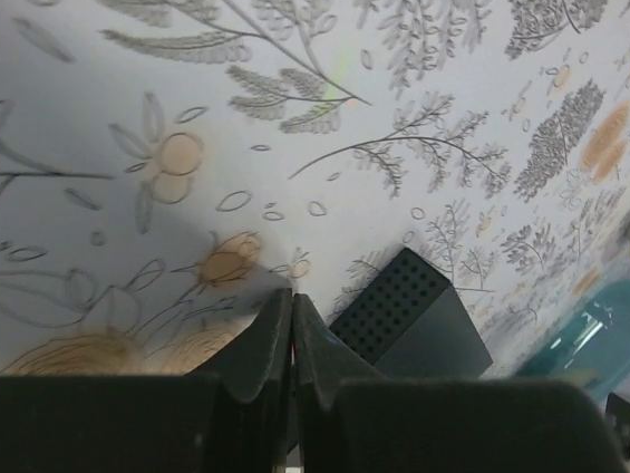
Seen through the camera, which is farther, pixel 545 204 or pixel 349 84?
pixel 545 204

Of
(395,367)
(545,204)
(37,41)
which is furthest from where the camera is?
(545,204)

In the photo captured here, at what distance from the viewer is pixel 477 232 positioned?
0.221 metres

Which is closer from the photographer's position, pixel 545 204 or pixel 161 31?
pixel 161 31

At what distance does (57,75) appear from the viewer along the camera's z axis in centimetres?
7.3

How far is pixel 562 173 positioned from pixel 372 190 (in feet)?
0.509

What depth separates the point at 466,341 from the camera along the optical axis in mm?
221

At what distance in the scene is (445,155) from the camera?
0.533 ft

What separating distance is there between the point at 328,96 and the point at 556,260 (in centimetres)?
30.5

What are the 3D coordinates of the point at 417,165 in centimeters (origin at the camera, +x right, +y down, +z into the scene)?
(3.6, -2.5, 15.5)

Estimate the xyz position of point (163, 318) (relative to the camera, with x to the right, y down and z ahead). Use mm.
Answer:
(-43, 23, 121)

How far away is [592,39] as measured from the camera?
0.180 meters

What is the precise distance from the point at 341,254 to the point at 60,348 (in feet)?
0.303

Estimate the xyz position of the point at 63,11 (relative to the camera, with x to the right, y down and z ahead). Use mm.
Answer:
(-41, -36, 69)

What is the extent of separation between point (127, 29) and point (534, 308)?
408 millimetres

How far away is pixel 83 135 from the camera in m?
0.081

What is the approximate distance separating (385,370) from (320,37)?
12.7cm

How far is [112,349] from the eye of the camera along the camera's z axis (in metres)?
0.116

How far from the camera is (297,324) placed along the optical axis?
0.110 m

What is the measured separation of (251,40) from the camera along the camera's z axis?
9.2 cm

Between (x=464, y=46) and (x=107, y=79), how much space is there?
0.104 meters

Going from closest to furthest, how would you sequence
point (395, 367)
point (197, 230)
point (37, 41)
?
point (37, 41), point (197, 230), point (395, 367)
